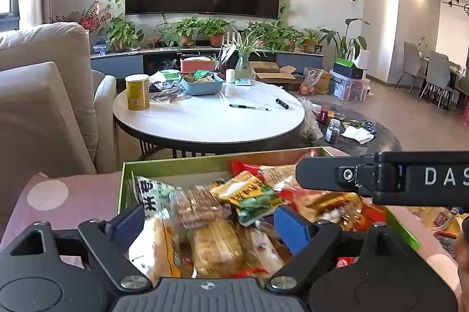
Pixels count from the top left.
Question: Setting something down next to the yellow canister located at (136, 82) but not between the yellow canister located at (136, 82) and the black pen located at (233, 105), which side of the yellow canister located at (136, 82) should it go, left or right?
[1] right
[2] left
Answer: 2

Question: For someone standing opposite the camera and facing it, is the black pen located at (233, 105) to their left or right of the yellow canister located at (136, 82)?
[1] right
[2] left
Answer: 2

